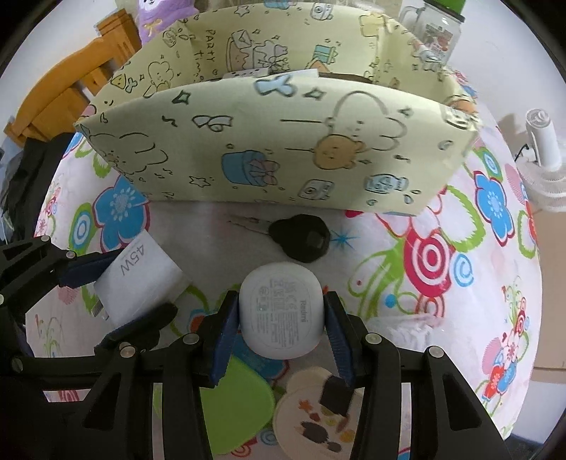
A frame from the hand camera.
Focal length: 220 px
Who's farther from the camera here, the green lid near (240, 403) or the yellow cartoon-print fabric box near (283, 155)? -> the green lid
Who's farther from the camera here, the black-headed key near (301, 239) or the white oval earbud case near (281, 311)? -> the black-headed key
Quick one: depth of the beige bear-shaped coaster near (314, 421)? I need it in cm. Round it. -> 9 centimetres
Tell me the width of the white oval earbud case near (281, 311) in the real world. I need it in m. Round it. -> 0.04 metres
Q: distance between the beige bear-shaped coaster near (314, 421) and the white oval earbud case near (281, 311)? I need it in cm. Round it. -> 7 centimetres
